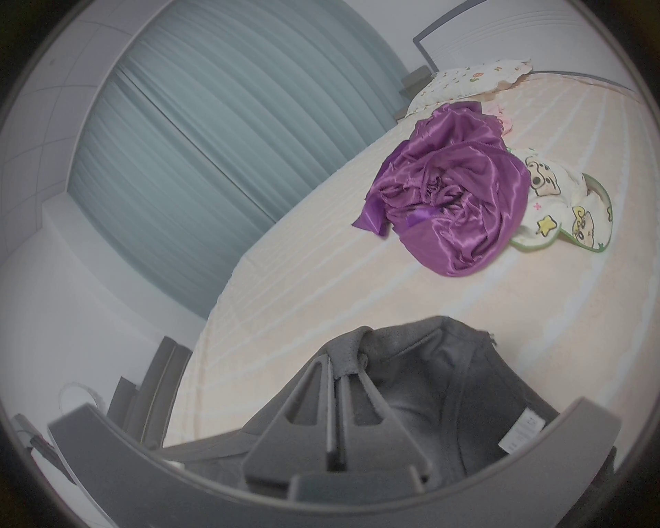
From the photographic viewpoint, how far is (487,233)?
0.130 meters

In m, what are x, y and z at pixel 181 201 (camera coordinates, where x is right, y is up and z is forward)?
(-1.328, 0.565, 1.258)

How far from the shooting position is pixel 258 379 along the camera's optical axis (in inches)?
10.15

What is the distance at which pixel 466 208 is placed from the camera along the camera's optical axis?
0.495 ft

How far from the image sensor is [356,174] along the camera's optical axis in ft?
2.261

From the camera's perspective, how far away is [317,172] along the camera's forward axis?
1316 millimetres

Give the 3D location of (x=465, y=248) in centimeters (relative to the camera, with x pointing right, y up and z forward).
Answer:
(13.2, 1.5, 14.7)

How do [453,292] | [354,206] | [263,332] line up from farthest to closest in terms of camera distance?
[354,206], [263,332], [453,292]

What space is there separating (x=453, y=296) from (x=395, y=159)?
24.2 cm

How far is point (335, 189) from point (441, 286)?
66.3cm

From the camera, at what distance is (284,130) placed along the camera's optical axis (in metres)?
1.118

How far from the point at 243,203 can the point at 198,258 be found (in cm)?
80.7

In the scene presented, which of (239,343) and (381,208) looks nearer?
(381,208)

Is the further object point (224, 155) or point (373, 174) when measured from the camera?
point (224, 155)

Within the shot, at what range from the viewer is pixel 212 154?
1.112 m

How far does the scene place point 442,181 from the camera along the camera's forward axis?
186mm

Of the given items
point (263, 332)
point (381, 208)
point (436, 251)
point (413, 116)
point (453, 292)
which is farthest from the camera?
point (413, 116)

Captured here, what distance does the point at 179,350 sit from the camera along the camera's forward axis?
1459mm

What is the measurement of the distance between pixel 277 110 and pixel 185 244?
1.490m

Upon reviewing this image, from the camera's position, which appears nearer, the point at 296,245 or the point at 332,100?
the point at 296,245

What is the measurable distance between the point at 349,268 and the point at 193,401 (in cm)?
58.1

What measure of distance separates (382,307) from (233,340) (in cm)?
41.7

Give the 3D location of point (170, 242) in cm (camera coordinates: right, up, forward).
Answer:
(-163.0, 22.1, 144.3)
